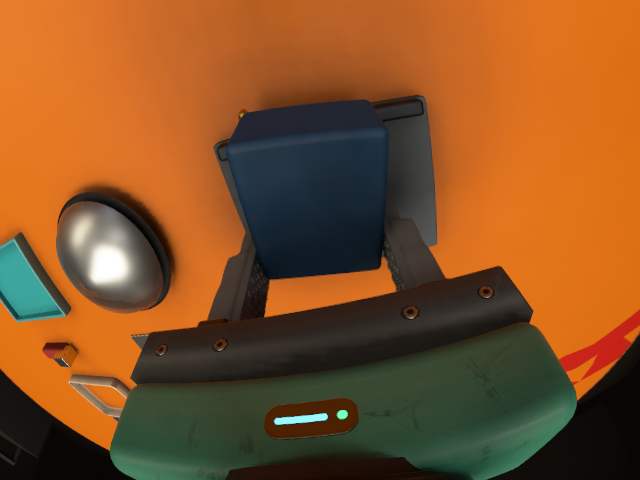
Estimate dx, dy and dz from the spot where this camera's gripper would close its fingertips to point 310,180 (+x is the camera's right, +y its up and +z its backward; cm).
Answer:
(-0.3, 1.2, 6.2)

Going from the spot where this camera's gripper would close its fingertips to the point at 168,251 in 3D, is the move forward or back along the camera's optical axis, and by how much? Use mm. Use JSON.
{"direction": "forward", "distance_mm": 19}

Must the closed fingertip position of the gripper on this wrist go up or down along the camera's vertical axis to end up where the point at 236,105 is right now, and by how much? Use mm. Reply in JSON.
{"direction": "up", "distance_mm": 60}

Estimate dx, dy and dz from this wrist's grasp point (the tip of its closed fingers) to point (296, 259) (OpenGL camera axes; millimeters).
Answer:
(-10, -17, 35)

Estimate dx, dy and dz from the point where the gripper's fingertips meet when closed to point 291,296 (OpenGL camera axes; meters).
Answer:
(-0.020, -0.047, -0.040)

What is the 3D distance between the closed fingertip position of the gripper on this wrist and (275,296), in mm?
69

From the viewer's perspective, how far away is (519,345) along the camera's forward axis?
5.2cm

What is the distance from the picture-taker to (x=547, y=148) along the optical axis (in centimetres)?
14.8

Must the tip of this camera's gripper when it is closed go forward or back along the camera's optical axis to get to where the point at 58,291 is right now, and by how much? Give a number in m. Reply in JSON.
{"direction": "forward", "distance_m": 0.039}

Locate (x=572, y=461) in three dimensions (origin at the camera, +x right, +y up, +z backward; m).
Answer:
(3.437, -3.015, -2.244)

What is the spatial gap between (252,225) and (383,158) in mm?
55

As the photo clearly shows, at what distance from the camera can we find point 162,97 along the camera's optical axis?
0.13 metres

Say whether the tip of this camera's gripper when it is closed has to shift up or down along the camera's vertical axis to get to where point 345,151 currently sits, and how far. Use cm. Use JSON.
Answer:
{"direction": "up", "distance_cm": 2.1}

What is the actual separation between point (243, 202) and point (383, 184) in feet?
0.17

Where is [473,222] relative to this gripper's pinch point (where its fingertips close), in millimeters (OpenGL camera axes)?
(99, 3, -12)

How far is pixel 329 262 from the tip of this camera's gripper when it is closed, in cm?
3.8

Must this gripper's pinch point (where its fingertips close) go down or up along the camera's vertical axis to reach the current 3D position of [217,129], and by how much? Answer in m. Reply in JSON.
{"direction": "up", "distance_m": 0.049}

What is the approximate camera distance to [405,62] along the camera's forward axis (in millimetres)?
127

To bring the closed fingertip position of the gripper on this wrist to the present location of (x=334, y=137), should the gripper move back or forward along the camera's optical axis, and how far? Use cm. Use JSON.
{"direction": "back", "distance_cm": 7.3}

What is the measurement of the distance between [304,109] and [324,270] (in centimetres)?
7.0
